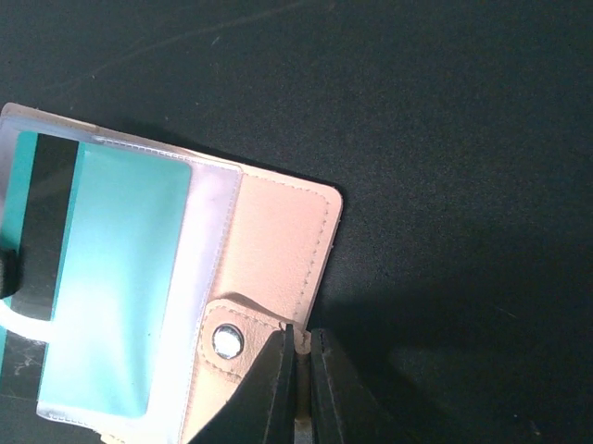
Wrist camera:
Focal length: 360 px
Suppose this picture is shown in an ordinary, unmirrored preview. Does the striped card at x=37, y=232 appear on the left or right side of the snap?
left

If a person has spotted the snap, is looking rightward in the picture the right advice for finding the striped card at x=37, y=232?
no

